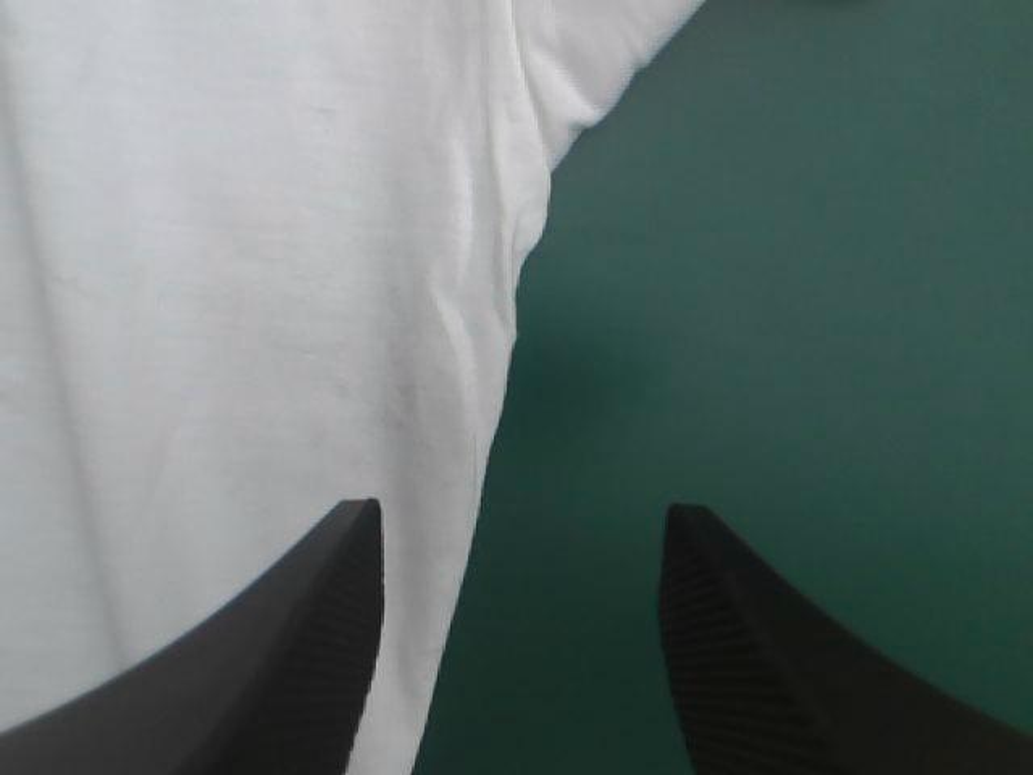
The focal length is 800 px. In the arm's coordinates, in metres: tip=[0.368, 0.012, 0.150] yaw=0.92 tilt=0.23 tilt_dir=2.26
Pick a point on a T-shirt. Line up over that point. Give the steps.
T-shirt: pixel (242, 242)
Where the gripper would land: (503, 436)
Error right in the image ≈ -0.062 m
Error up in the image ≈ 0.046 m
Image right, in the arm's axes = (cos(yaw), sin(yaw)) = (cos(0.92), sin(0.92)) = (0.606, 0.796)
Image up, in the arm's axes = (-sin(yaw), cos(yaw)) = (-0.796, 0.606)
Move = error right · image right + error up · image up = -0.062 · (0.606, 0.796) + 0.046 · (-0.796, 0.606) = (-0.074, -0.021) m
Goal = tip + move = (0.368, 0.012) + (-0.074, -0.021) = (0.294, -0.009) m
Length of the move = √((-0.074)² + (-0.021)²) = 0.077 m
Lined up before the move (within 0.02 m)? 0.077 ≥ 0.02, so no
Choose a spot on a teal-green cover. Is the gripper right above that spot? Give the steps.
Teal-green cover: pixel (809, 242)
Where the gripper would land: (503, 436)
Error right in the image ≈ 0.075 m
Error up in the image ≈ 0.050 m
Image right, in the arm's axes = (cos(yaw), sin(yaw)) = (cos(0.92), sin(0.92)) = (0.606, 0.796)
Image up, in the arm's axes = (-sin(yaw), cos(yaw)) = (-0.796, 0.606)
Move = error right · image right + error up · image up = 0.075 · (0.606, 0.796) + 0.050 · (-0.796, 0.606) = (0.006, 0.090) m
Goal = tip + move = (0.368, 0.012) + (0.006, 0.090) = (0.374, 0.102) m
Length of the move = √(0.006² + 0.090²) = 0.090 m
Lined up (within 0.02 m)? 0.090 ≥ 0.02, so no
